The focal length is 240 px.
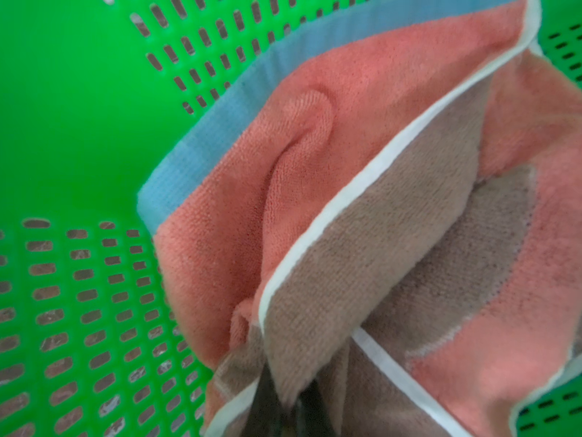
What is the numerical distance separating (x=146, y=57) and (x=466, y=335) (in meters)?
0.152

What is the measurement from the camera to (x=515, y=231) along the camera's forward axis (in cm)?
8.4

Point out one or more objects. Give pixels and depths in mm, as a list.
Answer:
- salmon-pink towel [397,189]: 86 mm

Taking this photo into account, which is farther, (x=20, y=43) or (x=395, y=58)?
(x=395, y=58)

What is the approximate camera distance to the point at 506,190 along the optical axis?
3.34 inches

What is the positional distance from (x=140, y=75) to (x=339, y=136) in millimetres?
83

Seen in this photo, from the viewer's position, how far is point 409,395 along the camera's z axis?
0.296 feet

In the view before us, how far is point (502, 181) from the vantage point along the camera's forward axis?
3.39 inches

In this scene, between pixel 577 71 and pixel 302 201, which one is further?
pixel 577 71

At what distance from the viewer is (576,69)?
0.131m

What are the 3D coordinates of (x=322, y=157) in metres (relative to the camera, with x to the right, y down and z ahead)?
(0.013, -0.024, 0.107)

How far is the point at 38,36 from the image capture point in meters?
0.069

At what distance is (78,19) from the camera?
7.2cm

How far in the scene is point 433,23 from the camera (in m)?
0.102

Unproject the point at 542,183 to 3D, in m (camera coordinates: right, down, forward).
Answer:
(0.082, -0.011, 0.083)

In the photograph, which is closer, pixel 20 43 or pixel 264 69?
pixel 20 43

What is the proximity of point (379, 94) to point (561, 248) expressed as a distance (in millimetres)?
81

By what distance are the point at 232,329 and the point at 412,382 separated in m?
0.074
